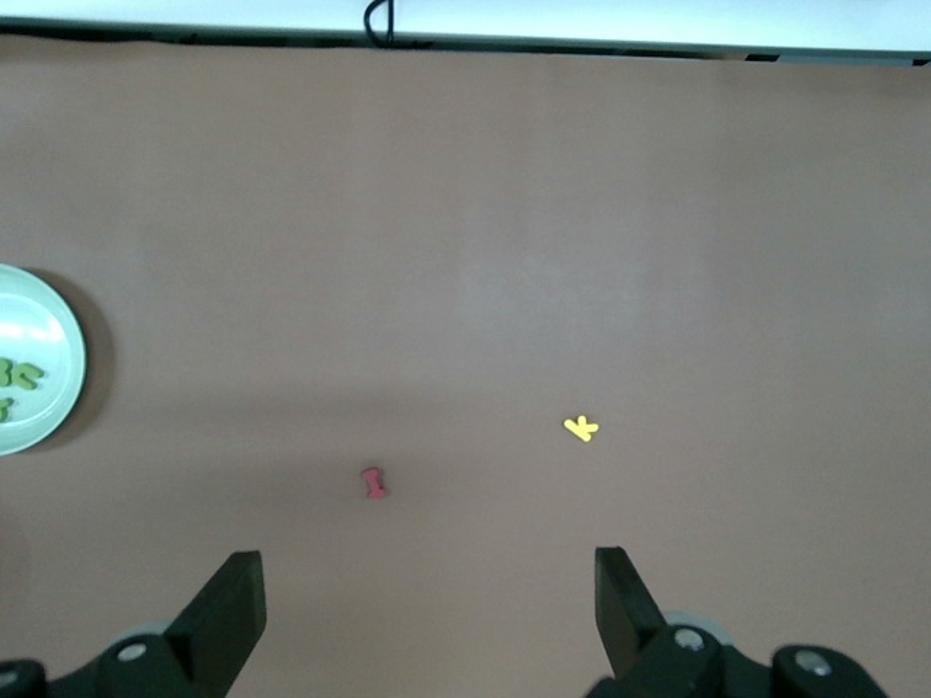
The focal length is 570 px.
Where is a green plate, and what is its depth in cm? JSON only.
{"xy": [44, 355], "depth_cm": 59.1}
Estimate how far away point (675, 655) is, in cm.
10.0
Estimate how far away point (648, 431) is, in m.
0.621
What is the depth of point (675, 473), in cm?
62.3
